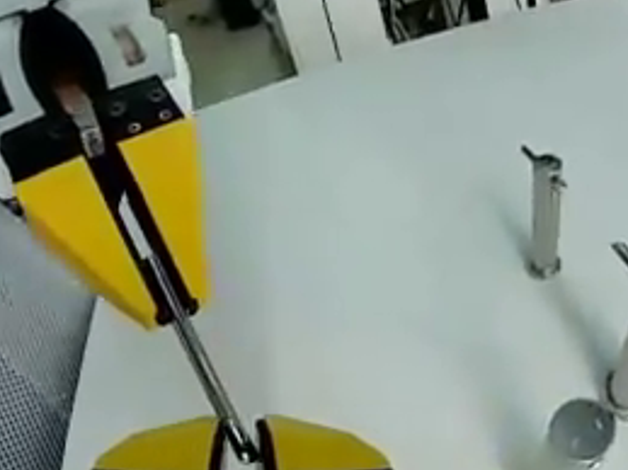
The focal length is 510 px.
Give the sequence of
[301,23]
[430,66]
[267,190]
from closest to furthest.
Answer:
[267,190], [430,66], [301,23]

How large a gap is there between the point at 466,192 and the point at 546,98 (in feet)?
0.431

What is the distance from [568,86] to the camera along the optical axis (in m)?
0.365

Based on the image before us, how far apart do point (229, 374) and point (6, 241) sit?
0.171 meters

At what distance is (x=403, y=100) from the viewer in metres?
0.414

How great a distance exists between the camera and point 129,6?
0.156 m

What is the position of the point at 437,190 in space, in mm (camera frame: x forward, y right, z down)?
(312, 77, -27)

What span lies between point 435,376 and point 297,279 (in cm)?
10.0

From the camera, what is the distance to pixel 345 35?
1.938 meters

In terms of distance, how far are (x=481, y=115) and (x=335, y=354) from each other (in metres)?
0.225

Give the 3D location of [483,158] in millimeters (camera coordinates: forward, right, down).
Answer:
(324, 114, -48)

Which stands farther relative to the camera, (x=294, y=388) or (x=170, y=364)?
(x=170, y=364)

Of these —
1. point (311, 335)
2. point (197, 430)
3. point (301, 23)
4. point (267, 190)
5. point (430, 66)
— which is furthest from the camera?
point (301, 23)

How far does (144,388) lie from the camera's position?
9.65 inches

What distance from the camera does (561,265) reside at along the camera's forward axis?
0.241 metres

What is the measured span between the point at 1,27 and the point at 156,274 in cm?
11.4

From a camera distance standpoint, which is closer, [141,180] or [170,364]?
[141,180]

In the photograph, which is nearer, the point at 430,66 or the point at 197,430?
the point at 197,430

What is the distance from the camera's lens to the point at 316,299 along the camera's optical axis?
26.9cm

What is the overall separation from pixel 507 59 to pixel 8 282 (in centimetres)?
43.7

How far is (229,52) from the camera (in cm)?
322.9

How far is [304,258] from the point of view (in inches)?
11.70

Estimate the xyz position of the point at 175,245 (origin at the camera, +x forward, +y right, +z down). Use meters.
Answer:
(0.112, -0.031, 0.003)
